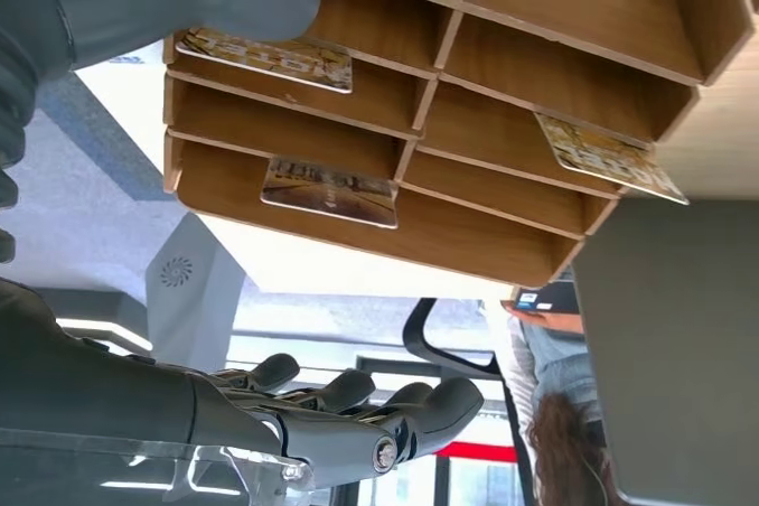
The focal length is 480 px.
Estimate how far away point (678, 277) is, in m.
0.325
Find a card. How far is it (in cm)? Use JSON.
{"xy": [300, 62], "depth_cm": 16.2}
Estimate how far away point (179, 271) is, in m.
1.344
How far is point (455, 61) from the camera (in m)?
0.190
